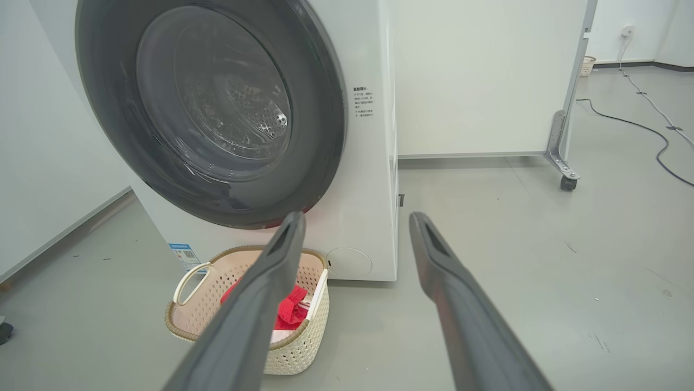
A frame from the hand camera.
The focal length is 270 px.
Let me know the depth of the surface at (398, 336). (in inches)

19.8 in

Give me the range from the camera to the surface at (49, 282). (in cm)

77.4 cm

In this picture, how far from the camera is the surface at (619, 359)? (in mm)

411 mm

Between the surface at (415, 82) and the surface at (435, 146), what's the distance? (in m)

0.248 m

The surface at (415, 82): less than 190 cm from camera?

yes

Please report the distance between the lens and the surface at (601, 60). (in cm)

219.0 cm

